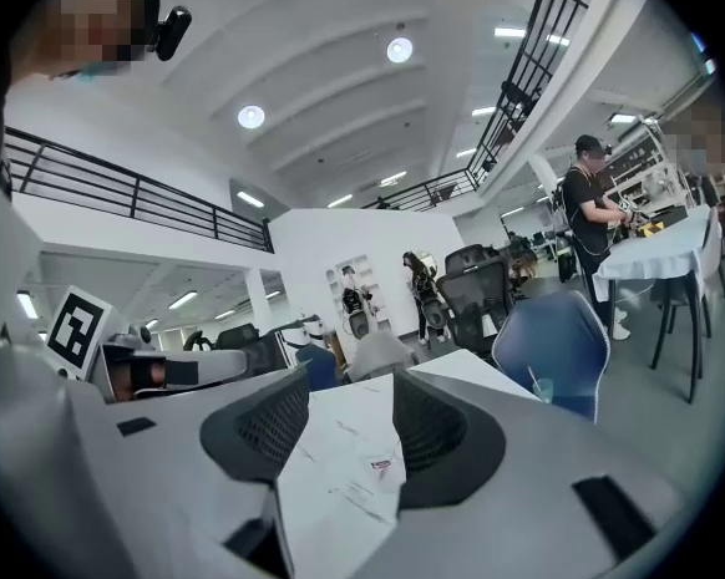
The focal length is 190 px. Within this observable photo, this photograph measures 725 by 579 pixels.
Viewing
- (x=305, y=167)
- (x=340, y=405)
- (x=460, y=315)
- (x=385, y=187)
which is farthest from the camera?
(x=385, y=187)

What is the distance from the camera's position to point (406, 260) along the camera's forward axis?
2799 millimetres

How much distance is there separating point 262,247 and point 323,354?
355.0 centimetres

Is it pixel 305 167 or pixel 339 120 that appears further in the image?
pixel 305 167

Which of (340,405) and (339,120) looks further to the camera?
(339,120)

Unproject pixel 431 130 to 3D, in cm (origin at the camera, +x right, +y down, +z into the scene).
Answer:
(235.0, -520.1, 483.1)

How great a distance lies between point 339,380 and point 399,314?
6.563ft

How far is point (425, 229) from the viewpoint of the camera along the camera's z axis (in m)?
3.455

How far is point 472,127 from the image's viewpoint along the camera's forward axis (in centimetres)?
459.0

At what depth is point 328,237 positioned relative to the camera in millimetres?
3762

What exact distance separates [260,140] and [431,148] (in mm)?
5640

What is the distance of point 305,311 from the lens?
3795 mm

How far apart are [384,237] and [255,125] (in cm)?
338.8

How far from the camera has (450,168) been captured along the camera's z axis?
6540 millimetres

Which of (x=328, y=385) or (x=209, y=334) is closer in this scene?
(x=328, y=385)

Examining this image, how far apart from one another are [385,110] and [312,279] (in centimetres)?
534.0

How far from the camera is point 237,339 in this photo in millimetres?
1304

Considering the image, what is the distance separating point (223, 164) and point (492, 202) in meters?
6.898

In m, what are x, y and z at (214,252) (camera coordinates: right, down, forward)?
(-2.350, -0.581, 2.464)

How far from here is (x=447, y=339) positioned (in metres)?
2.725

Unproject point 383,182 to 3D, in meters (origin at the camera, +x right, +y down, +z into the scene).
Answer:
(0.912, -4.540, 7.265)

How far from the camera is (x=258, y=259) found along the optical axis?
3523 millimetres

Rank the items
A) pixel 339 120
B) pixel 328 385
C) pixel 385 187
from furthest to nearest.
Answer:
pixel 385 187, pixel 339 120, pixel 328 385
